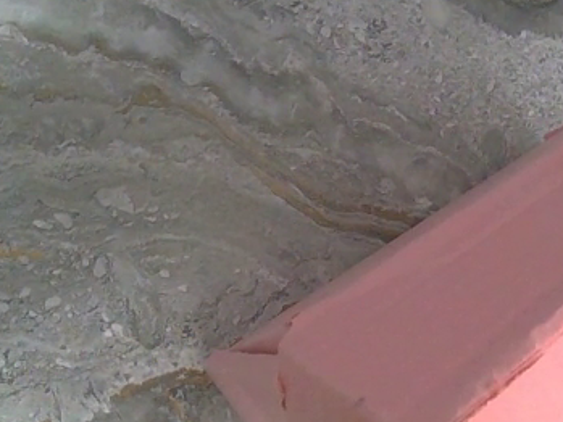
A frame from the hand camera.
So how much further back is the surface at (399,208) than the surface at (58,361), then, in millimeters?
Approximately 37 millimetres.
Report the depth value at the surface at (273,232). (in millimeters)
Approximately 209 millimetres.
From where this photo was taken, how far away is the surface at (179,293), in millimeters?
Approximately 198 millimetres.
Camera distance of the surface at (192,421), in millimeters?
Approximately 191 millimetres.
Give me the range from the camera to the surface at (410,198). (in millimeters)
Approximately 225 millimetres.
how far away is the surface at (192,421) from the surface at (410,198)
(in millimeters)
Approximately 105 millimetres.
